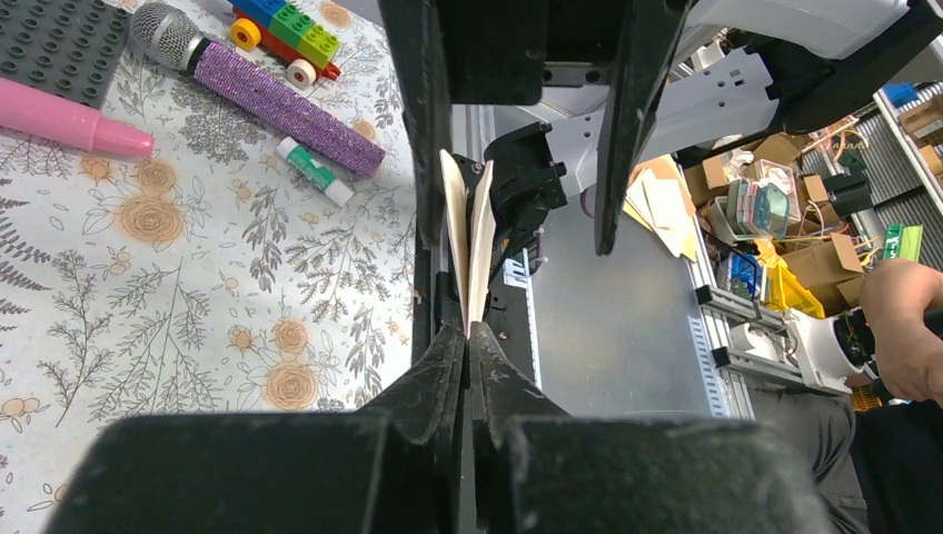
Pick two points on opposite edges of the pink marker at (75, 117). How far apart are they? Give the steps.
Physical size ≈ 3.3 cm
Opposite edges: (66, 145), (80, 103)
Size in the image = √((80 - 66)² + (145 - 103)²) = 44 px
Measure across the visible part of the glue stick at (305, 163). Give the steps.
Physical size ≈ 8.1 cm
Opposite edges: (281, 142), (347, 200)
Size in the image = √((347 - 281)² + (200 - 142)²) = 88 px
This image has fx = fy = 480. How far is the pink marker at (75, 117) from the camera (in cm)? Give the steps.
Distance from the camera = focal length × physical size / size in the image = 480 × 3.3 / 44 = 36.0 cm
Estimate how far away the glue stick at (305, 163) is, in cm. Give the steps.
Distance from the camera = focal length × physical size / size in the image = 480 × 8.1 / 88 = 44.2 cm
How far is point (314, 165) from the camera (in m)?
0.463
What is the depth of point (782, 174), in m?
2.842
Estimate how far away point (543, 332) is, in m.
0.570
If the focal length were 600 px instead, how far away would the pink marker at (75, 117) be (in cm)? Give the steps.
Distance from the camera = focal length × physical size / size in the image = 600 × 3.3 / 44 = 45.0 cm
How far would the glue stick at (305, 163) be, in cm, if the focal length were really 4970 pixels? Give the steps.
Distance from the camera = focal length × physical size / size in the image = 4970 × 8.1 / 88 = 457.5 cm
